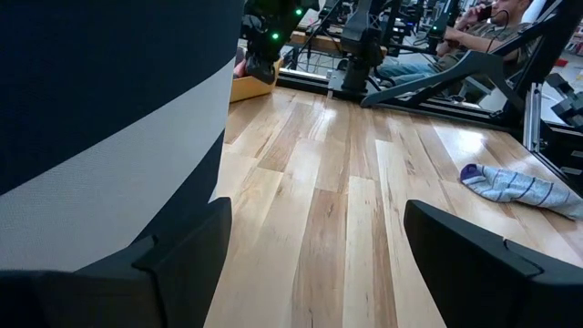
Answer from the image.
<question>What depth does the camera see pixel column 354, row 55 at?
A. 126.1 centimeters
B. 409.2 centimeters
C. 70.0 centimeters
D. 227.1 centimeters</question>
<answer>C</answer>
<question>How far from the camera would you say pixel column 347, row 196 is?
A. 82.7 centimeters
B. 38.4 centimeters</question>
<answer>B</answer>
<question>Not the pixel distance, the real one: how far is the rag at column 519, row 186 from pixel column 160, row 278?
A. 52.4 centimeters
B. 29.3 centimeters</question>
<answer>A</answer>
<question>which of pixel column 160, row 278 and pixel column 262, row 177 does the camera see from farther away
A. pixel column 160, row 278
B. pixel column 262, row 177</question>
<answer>B</answer>
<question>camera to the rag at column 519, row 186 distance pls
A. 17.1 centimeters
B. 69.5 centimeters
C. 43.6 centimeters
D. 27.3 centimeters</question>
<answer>C</answer>
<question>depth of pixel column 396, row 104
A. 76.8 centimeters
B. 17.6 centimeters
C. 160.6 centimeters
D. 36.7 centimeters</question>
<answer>A</answer>
